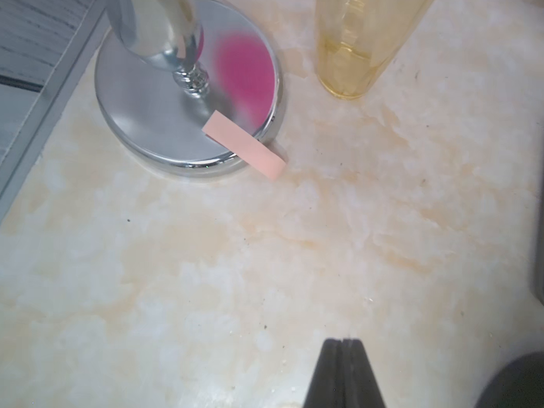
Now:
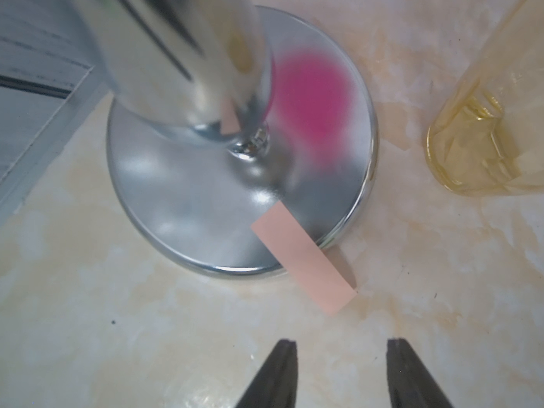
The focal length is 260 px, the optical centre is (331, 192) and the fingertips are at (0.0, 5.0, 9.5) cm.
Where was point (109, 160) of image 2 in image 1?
[101, 110]
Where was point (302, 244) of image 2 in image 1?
[243, 137]
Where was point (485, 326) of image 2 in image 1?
[376, 176]
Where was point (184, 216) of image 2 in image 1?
[161, 134]
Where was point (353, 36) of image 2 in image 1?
[254, 8]
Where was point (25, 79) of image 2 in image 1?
[10, 76]
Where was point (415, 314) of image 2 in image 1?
[330, 177]
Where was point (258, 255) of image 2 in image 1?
[217, 150]
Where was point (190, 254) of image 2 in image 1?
[170, 157]
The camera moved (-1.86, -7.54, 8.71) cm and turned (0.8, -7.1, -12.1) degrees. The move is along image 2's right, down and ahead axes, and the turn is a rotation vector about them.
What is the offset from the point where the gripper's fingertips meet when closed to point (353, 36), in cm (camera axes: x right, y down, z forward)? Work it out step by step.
Match in image 1: (254, 8)
Lens distortion: small, but non-square pixels can throw off triangulation
Depth by eye ≈ 17.7 cm
Right of the camera ≈ 1.5 cm
Down from the camera ≈ -10.0 cm
From the fingertips = (right, down, depth) − fingertips = (1.5, -10.0, 17.7) − (0.0, 5.0, 9.5) = (1.5, -15.0, 8.2) cm
Between the fingers? no
